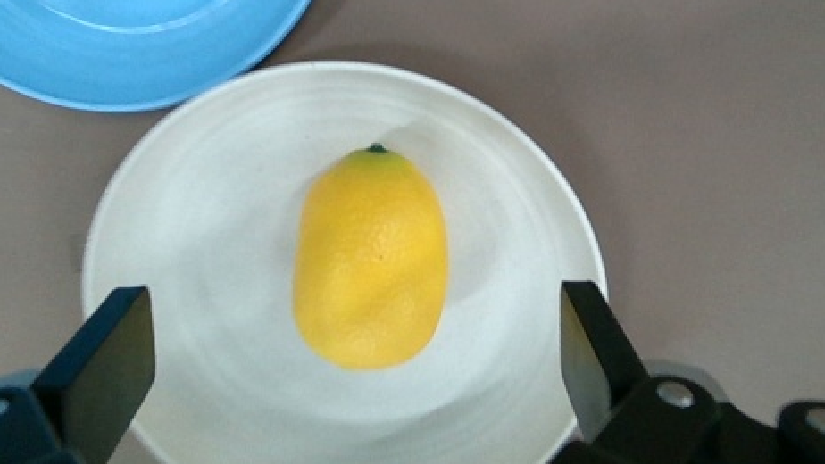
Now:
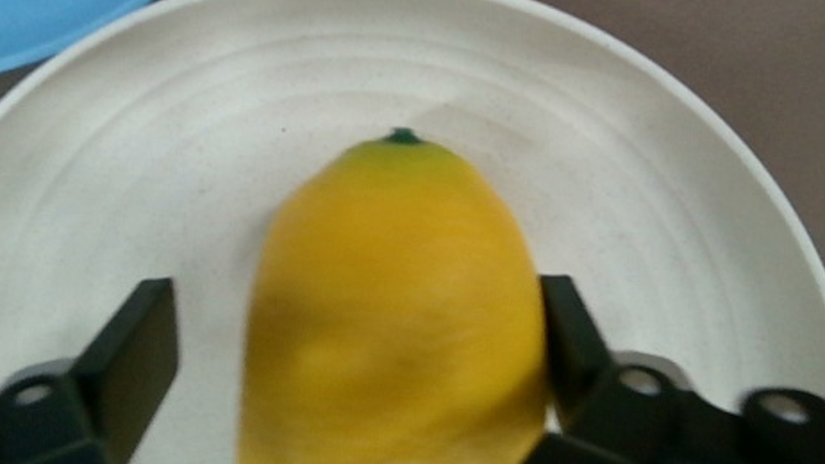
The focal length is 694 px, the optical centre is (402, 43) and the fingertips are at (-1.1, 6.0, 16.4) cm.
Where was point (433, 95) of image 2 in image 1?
[391, 121]
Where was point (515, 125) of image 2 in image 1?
[437, 139]
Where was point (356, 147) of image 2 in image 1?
[352, 153]
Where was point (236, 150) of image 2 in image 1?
[281, 148]
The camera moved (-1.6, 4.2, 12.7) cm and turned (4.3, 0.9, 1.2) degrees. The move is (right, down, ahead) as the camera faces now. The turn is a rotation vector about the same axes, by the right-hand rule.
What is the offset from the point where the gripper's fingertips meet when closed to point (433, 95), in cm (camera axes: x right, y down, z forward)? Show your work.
In image 1: (391, 121)
Lens distortion: small
Without the rotation = (391, 121) rotated by (-4.3, -0.9, -1.2) degrees = (382, 175)
Parallax in y = 175 - 95 = 80 px
Pixels from centre = 175 - 43 = 132 px
Depth = (focal length * move down - pixels from centre * move ahead) / parallax = (694 * 4.2 - 132 * 12.7) / 80 = (2914.8 - 1676.4) / 80 = 1238.4 / 80 = 15.5 cm
Right of the camera = (x - centre x) * depth / focal length = (433 - 402) * 15.5 / 694 = 0.7 cm
Down from the camera = (y - centre y) * depth / focal length = (95 - 43) * 15.5 / 694 = 1.2 cm
From the fingertips = (right, down, depth) - fingertips = (0.7, 1.2, 15.5) - (-1.1, 6.0, 16.4) = (1.8, -4.8, -0.9) cm
Between the fingers? no
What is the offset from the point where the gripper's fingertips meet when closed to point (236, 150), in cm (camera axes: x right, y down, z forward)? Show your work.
In image 1: (281, 148)
Lens distortion: small
Without the rotation = (281, 148) rotated by (-4.3, -0.9, -1.2) degrees = (271, 205)
Parallax in y = 205 - 150 = 55 px
Pixels from centre = 205 - 43 = 162 px
Depth = (focal length * move down - pixels from centre * move ahead) / parallax = (694 * 4.2 - 162 * 12.7) / 55 = (2914.8 - 2057.4) / 55 = 857.4 / 55 = 15.6 cm
Right of the camera = (x - centre x) * depth / focal length = (236 - 402) * 15.6 / 694 = -3.7 cm
Down from the camera = (y - centre y) * depth / focal length = (150 - 43) * 15.6 / 694 = 2.4 cm
From the fingertips = (right, down, depth) - fingertips = (-3.7, 2.4, 15.6) - (-1.1, 6.0, 16.4) = (-2.6, -3.6, -0.8) cm
Between the fingers? no
